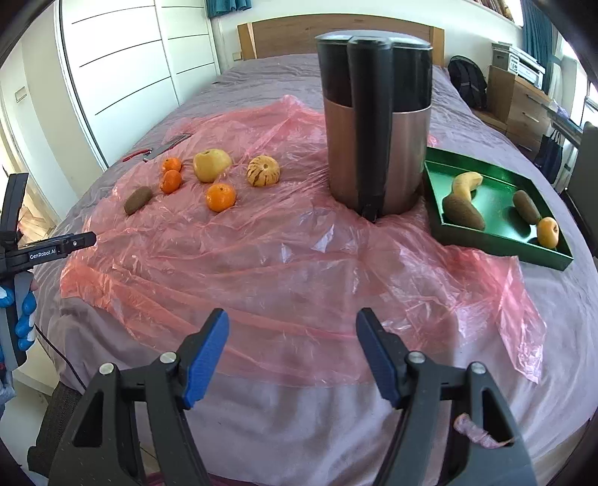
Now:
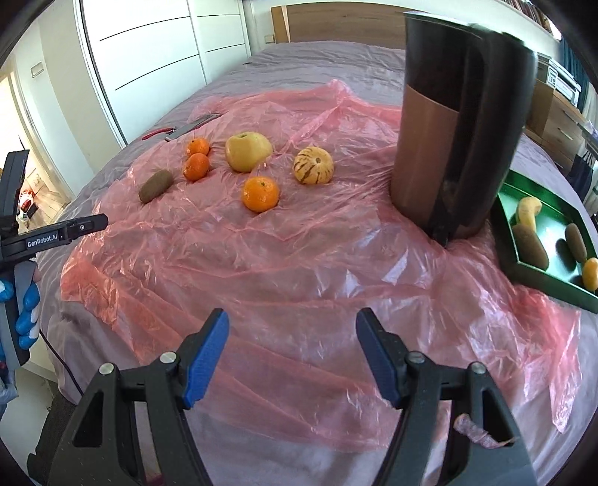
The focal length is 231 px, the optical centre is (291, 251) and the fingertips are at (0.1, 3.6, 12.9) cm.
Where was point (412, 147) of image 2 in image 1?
[336, 145]
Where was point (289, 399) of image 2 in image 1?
[240, 343]
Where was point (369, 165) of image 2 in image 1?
[311, 165]
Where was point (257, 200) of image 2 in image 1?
[217, 202]
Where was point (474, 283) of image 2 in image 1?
[395, 244]
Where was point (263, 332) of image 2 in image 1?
[220, 294]
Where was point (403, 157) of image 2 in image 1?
[332, 155]
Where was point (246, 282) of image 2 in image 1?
[209, 261]
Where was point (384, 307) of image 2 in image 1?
[313, 268]
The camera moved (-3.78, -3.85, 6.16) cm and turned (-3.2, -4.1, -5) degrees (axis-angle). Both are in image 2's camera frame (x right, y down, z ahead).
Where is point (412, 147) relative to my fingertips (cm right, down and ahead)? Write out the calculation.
Same point in image 1: (336, 145)
Lens distortion: too large to triangulate
Estimated depth ≈ 19.4 cm
Right of the camera ≈ 12.3 cm
Down from the camera ≈ -10.6 cm
Offset = (right, down, depth) − fingertips = (12.3, -10.6, 19.4) − (0.1, 3.6, 12.9) = (12.2, -14.2, 6.5) cm
Between the fingers? no
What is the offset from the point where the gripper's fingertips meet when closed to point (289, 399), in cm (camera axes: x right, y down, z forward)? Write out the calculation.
Same point in image 1: (240, 343)
Lens distortion: too large to triangulate
Estimated depth ≈ 14.0 cm
Right of the camera ≈ -0.2 cm
Down from the camera ≈ 10.6 cm
Offset = (right, down, depth) − fingertips = (-0.2, 10.6, 14.0) − (0.1, 3.6, 12.9) = (-0.3, 7.0, 1.1) cm
Between the fingers? no
